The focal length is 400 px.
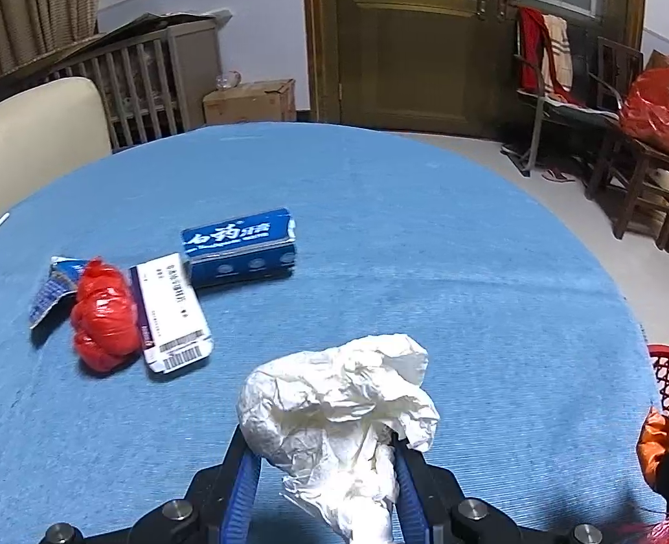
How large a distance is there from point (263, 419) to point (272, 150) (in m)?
0.508

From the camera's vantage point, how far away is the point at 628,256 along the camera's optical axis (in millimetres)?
1439

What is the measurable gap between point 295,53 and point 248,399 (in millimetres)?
2574

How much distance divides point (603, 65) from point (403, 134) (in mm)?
1505

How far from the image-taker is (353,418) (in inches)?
3.62

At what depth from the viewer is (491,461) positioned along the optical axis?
18.5 cm

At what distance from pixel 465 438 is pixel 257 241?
0.195m

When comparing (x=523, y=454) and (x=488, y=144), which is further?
(x=488, y=144)

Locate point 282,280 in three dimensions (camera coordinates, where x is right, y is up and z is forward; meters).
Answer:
(-0.041, -0.006, 0.311)

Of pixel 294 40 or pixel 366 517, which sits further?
pixel 294 40

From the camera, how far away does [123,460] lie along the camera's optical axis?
0.186 m

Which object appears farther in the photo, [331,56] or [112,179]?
[331,56]

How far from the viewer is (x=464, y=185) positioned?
0.453 metres

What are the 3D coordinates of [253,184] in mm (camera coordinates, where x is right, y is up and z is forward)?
(-95, 106, 459)

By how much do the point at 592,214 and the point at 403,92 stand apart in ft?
4.530

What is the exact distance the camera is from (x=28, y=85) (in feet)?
5.231

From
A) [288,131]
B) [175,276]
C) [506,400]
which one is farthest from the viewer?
[288,131]

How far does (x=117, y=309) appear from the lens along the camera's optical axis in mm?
232

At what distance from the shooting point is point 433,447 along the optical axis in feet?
0.637

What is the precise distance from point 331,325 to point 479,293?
0.119 metres

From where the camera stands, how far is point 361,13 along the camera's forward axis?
2.084 metres

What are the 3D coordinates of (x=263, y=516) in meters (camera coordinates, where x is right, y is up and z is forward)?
(-0.034, -0.118, 0.165)

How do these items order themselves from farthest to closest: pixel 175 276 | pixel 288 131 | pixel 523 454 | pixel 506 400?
pixel 288 131 > pixel 175 276 > pixel 506 400 > pixel 523 454
